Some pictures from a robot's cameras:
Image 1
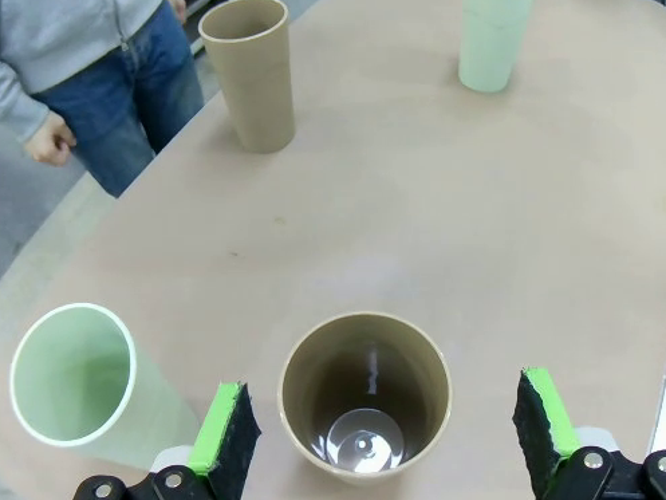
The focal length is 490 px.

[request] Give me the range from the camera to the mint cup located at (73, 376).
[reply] About 29.5 cm.
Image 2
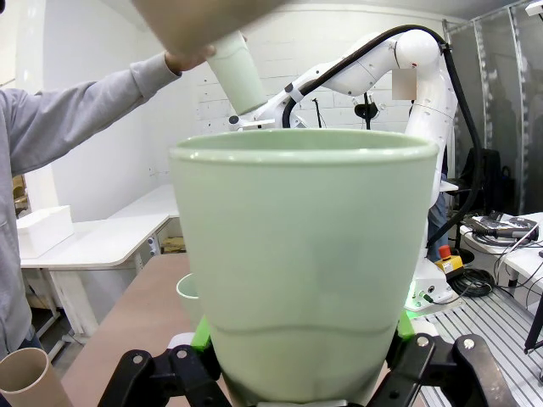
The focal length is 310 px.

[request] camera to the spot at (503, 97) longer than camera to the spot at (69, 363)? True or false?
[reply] True.
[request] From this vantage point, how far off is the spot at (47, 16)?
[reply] Looks like 129.4 cm.
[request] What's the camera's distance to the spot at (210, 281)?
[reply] The camera is 8.2 cm from the spot at (210, 281).
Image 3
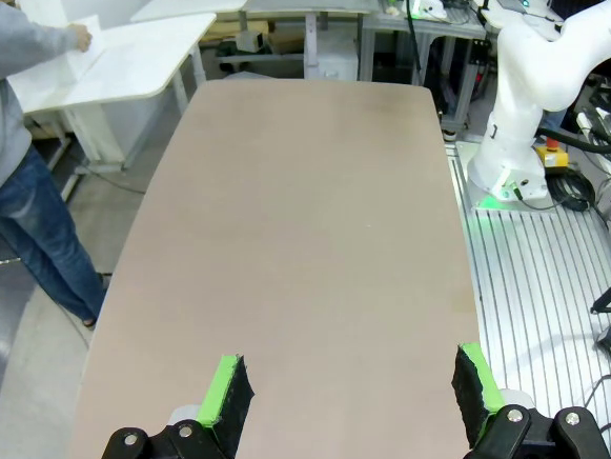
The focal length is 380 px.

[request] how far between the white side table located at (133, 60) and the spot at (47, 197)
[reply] ~54.1 cm
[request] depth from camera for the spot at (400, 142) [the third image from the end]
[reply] 54.3 cm.
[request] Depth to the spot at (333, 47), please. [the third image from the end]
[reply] The camera is 65.8 cm from the spot at (333, 47).
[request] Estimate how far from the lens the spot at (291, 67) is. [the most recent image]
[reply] Around 259.3 cm.
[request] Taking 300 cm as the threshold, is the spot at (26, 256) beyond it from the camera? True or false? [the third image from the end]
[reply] False.
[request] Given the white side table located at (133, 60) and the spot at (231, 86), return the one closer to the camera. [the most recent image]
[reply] Pretty sure it's the spot at (231, 86).
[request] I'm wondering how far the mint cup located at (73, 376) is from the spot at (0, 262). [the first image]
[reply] Estimated: 171.3 cm.
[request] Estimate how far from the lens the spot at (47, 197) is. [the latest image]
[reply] It's 93.4 cm away.
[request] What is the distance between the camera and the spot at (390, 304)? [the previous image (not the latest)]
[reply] The camera is 8.3 cm from the spot at (390, 304).
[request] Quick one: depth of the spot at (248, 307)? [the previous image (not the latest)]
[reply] Looks like 7.8 cm.
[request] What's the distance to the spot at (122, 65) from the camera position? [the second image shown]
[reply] Looks like 254.0 cm.
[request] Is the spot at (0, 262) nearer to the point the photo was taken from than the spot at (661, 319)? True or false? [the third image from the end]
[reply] False.
